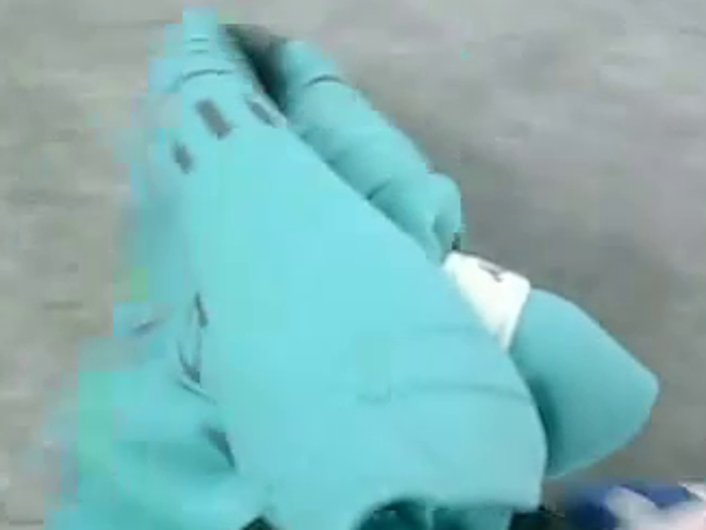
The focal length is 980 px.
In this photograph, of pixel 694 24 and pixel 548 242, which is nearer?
pixel 548 242

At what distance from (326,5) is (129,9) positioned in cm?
6.1

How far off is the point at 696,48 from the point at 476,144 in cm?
9.6

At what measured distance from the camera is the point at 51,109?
0.30 m

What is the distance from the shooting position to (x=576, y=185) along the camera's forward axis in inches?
12.62

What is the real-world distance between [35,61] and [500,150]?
14.3 centimetres

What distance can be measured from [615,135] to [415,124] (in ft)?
0.23

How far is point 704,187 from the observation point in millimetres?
327

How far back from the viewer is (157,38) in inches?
12.57

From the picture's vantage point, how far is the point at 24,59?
310 mm

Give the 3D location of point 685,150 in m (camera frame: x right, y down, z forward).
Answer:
(0.115, -0.040, 0.332)

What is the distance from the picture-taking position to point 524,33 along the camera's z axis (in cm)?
34.0

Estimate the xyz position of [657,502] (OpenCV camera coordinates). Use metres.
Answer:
(0.078, 0.061, 0.243)

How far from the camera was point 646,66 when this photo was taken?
34.3cm

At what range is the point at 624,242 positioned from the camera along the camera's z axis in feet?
1.03
